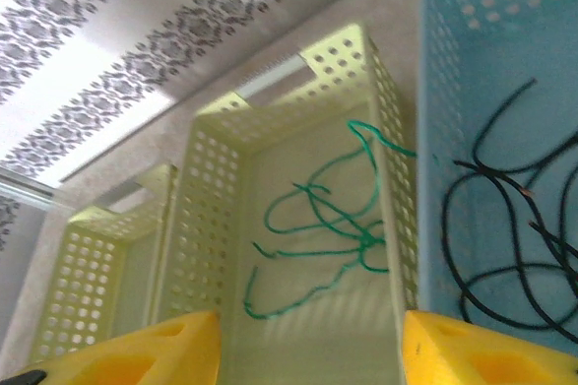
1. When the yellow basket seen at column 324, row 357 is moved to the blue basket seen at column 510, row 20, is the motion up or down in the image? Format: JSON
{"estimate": "up"}
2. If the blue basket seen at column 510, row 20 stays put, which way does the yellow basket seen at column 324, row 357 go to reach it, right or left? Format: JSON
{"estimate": "right"}
